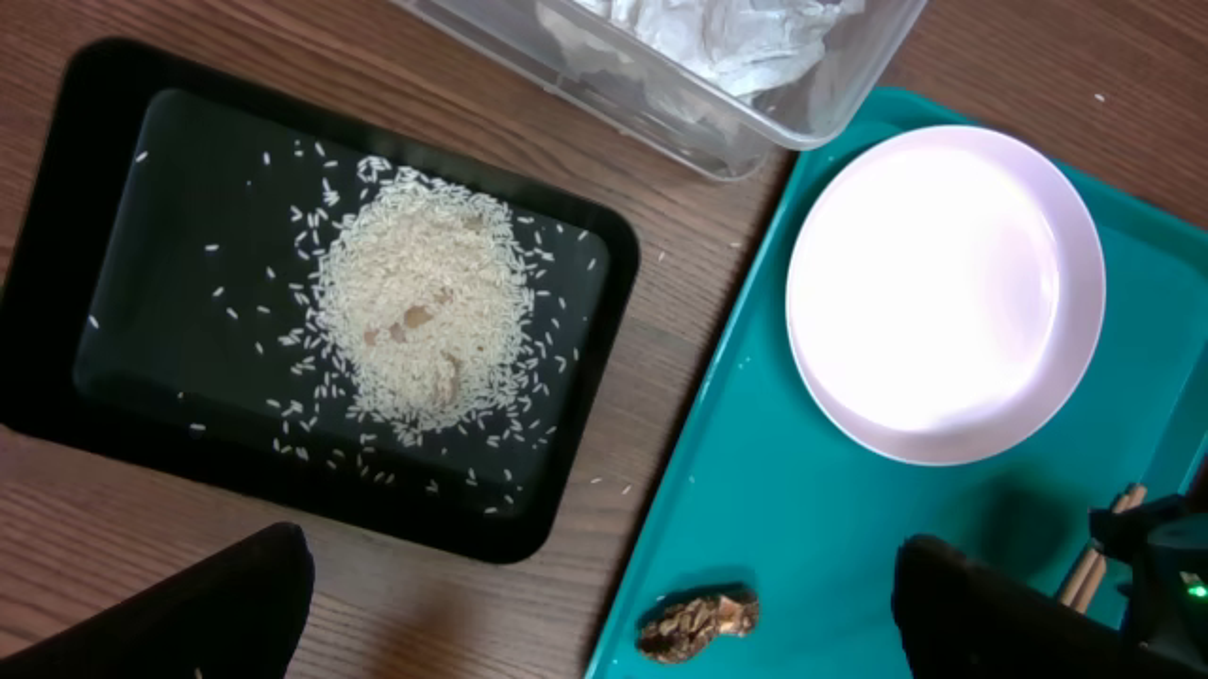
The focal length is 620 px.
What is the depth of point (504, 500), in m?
0.342
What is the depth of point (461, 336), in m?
0.324
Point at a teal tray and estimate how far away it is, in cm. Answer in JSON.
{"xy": [786, 512], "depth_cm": 35.7}
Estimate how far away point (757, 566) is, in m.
0.359
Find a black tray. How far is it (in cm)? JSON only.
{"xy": [110, 385], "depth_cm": 31.5}
